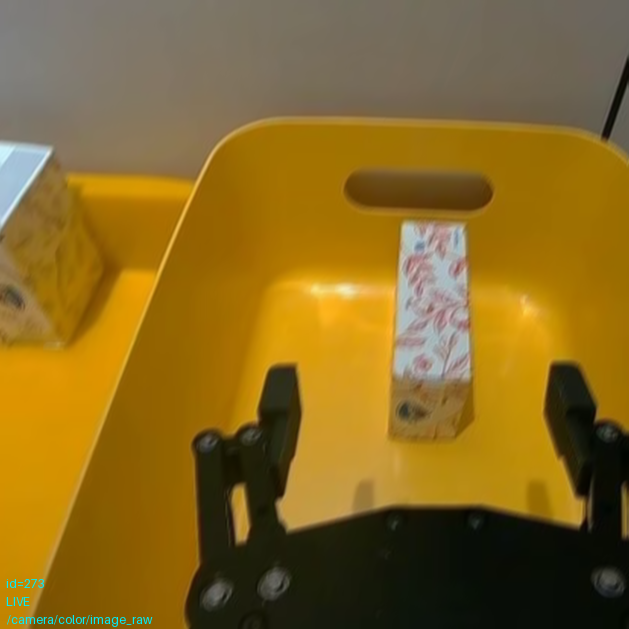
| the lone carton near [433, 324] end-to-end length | 115 millimetres |
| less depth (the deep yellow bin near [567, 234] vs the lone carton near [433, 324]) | The lone carton |
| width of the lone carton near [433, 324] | 36 millimetres |
